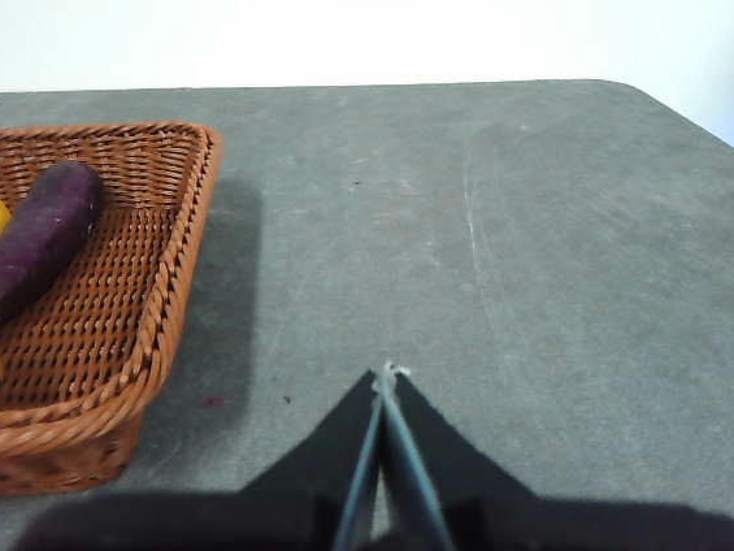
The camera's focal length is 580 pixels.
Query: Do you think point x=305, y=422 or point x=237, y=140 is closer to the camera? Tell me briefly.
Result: Point x=305, y=422 is nearer.
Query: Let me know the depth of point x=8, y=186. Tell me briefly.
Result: 40.3 cm from the camera.
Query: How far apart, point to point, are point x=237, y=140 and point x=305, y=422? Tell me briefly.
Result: 36.1 cm
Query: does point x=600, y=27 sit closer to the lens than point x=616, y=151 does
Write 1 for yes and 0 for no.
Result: 0
